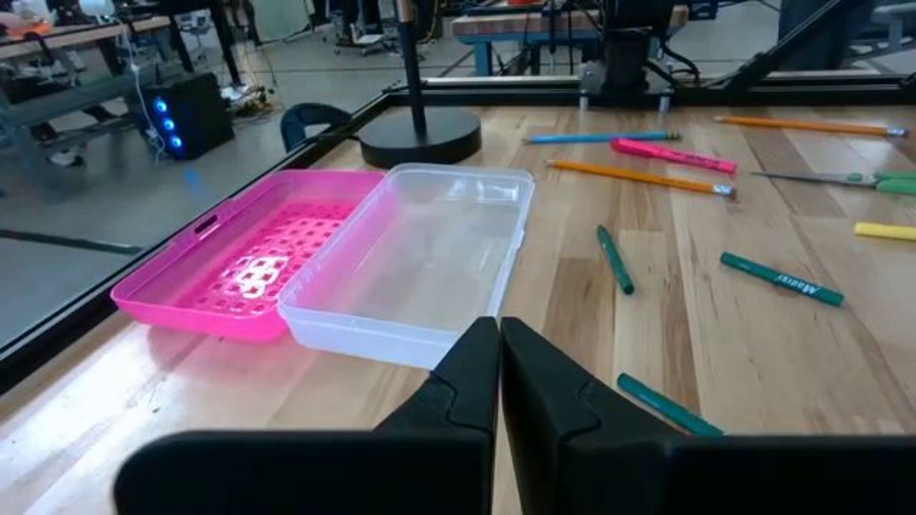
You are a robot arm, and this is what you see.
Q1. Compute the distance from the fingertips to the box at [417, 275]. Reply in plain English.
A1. Approximately 24.7 cm.

